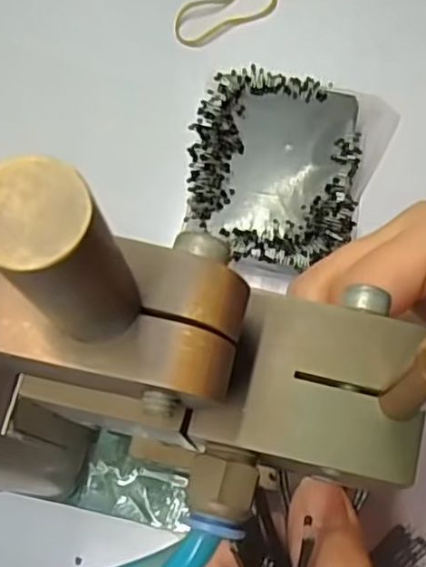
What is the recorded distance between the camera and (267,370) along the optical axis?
0.391 ft

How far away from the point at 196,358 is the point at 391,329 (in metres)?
0.040

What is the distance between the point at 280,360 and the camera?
120mm

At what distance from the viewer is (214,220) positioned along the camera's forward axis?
283 millimetres

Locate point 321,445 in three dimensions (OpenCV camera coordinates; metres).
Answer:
(0.019, 0.029, 0.114)

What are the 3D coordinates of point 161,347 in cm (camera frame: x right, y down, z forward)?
(-0.7, 1.0, 10.1)

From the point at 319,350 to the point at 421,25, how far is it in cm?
37.6

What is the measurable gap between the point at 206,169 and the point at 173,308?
19.3 centimetres

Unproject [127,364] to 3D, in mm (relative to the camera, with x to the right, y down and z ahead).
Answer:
(-12, 12, 100)

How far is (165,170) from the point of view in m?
0.405

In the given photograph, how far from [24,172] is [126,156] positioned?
0.331m

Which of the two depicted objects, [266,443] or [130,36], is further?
[130,36]

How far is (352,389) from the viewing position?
0.383ft

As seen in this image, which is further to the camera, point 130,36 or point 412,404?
point 130,36

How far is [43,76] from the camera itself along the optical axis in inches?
14.92

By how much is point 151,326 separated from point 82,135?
1.021 ft

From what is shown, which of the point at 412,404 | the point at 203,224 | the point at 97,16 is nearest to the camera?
the point at 412,404

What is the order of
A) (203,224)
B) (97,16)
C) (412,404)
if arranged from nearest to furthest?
(412,404) < (203,224) < (97,16)

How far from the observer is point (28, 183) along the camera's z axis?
0.076 metres

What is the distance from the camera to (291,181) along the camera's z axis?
0.938ft

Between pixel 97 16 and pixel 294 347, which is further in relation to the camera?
pixel 97 16

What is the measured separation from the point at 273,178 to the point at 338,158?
0.030m

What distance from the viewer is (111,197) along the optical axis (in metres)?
0.406
